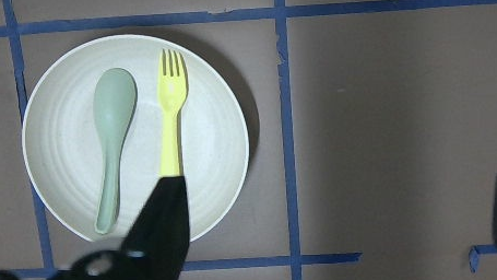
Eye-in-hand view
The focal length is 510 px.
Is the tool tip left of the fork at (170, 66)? no
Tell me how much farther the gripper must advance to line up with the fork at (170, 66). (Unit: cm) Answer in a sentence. The forward distance from the fingertips along the tool axis to the fork at (170, 66) is 29.0 cm.
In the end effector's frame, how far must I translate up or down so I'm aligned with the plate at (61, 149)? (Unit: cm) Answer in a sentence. For the arm to point straight at the plate at (61, 149), its up/down shift in gripper coordinates is 10.1 cm down.
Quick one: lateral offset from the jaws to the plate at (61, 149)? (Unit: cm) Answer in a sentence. The off-center distance of the plate at (61, 149) from the gripper centerline is 23.8 cm to the left.
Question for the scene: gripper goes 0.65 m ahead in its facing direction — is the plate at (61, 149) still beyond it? no
